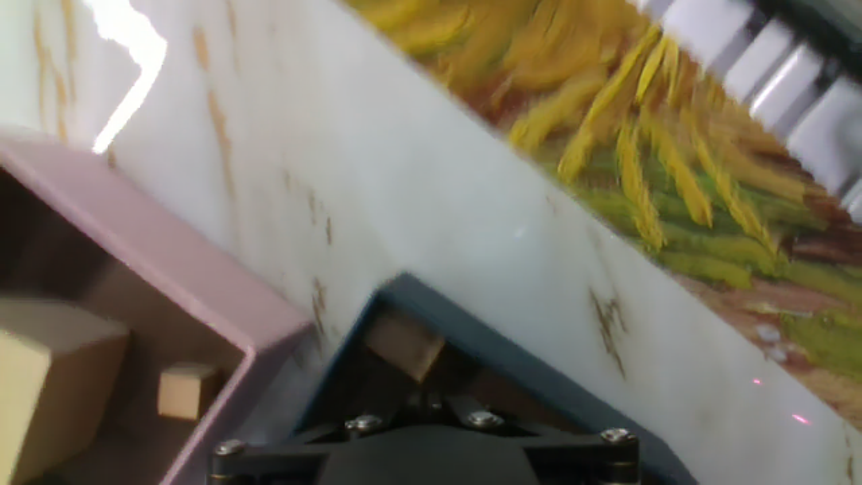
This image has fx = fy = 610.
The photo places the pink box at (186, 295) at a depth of 9.0 inches.
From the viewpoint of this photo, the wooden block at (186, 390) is 11.1 inches away.
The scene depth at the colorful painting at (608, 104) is 11.0 inches.
